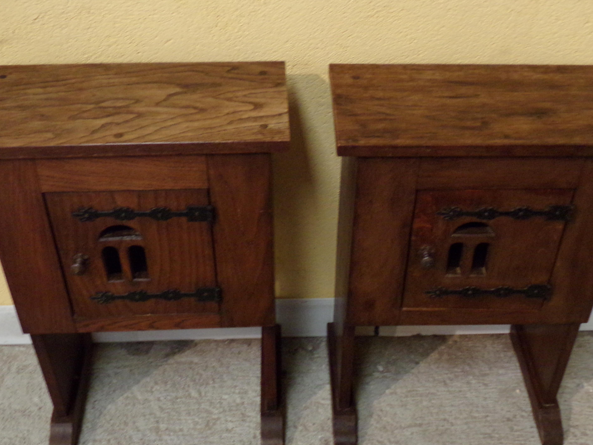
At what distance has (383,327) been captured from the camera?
160 centimetres

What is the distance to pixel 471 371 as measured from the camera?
4.99 ft

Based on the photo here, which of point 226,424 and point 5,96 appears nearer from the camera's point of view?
point 5,96

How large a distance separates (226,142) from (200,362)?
75 centimetres

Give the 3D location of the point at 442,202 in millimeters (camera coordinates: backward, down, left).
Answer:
(-1030, -31, -228)

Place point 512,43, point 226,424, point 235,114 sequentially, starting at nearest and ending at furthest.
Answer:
point 235,114
point 512,43
point 226,424

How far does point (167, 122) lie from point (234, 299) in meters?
0.34

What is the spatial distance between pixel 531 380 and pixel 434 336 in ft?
0.81

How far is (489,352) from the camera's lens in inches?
61.8

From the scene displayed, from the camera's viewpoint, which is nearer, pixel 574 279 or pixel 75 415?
pixel 574 279

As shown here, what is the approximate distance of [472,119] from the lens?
1.01 metres

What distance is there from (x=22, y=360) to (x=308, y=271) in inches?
27.8

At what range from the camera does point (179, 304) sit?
1.15 metres

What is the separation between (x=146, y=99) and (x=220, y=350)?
73cm

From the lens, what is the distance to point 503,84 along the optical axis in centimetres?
110

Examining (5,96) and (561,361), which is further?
(561,361)

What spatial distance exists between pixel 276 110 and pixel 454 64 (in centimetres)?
36

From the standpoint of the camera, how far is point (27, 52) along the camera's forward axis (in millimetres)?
1179

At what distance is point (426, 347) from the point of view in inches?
62.3

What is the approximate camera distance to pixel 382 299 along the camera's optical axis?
45.5 inches

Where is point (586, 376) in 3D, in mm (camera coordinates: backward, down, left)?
(-1510, 352, -664)

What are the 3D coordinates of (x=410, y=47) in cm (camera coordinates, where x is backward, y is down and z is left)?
(-119, -32, -21)

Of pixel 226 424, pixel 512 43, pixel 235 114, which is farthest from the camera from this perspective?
pixel 226 424
